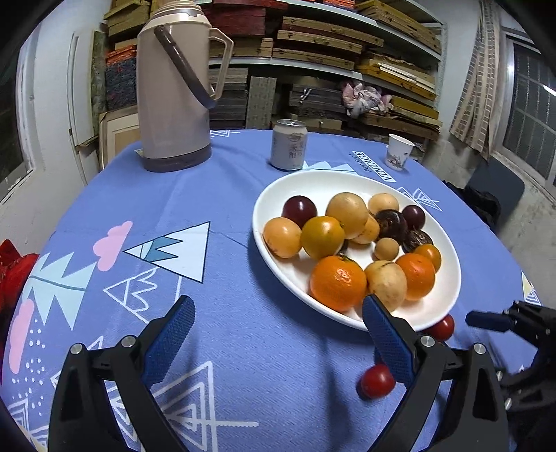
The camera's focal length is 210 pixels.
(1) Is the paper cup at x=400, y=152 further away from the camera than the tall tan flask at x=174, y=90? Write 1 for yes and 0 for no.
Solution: 1
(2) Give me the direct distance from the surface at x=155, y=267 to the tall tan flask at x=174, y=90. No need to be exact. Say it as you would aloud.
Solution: Two hundred ninety-five millimetres
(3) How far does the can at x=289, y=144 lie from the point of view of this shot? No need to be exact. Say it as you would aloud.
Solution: Three hundred fifty millimetres
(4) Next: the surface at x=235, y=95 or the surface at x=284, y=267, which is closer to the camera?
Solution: The surface at x=284, y=267
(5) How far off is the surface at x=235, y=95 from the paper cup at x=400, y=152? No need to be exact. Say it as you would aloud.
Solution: One thousand eighty-three millimetres
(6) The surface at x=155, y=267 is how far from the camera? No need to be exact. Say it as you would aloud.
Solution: One hundred ninety-three millimetres
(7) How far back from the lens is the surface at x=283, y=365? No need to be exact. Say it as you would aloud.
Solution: One hundred thirty-nine millimetres
